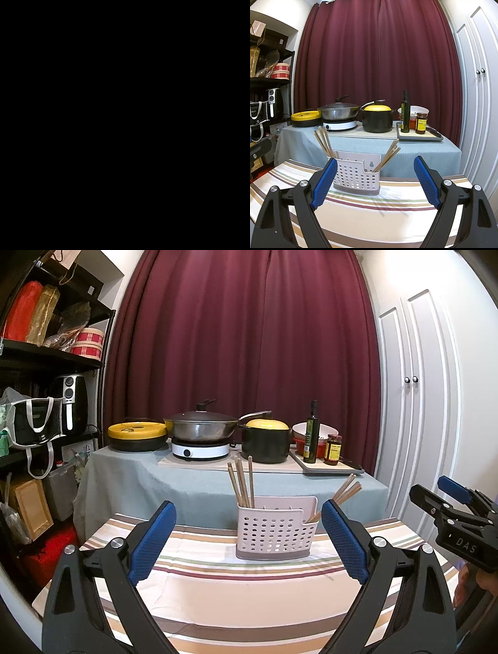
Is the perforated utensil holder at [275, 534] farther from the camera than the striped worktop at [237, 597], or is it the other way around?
The perforated utensil holder.
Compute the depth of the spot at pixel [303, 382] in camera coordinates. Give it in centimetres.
109 cm.
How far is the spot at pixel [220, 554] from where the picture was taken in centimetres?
42 cm.
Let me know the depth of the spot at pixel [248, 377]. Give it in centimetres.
111 cm.
